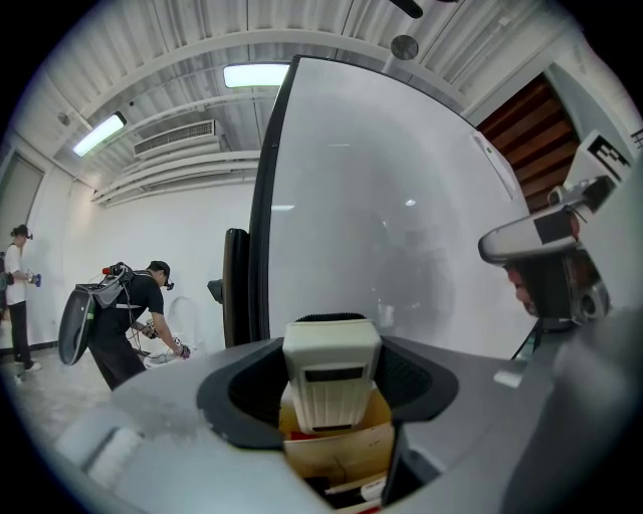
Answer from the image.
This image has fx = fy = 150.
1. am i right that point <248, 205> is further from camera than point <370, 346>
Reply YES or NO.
YES
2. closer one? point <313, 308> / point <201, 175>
Looks like point <313, 308>.
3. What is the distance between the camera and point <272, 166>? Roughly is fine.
Maybe 14 cm.
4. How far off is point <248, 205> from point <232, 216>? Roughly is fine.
My estimate is 25 cm.
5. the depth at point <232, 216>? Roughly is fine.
Maybe 175 cm.
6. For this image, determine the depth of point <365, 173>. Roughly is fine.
It's 17 cm away.
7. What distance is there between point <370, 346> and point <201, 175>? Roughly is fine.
It comes to 266 cm.
